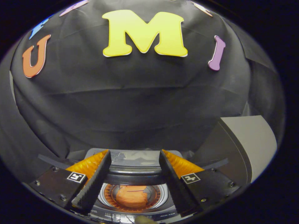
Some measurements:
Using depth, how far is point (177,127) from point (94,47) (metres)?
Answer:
~0.745 m
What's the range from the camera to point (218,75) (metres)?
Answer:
Somewhere near 0.477 m.
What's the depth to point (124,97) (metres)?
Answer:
Somewhere near 0.468 m.
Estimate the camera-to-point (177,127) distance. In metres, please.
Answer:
It's roughly 0.708 m from the lens.
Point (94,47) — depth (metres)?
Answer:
Depth: 0.270 m.
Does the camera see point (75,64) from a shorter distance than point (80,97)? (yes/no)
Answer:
Yes
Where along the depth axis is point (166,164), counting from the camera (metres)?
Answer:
It's about 0.110 m away.
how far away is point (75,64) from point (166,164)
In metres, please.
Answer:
roughly 0.503 m
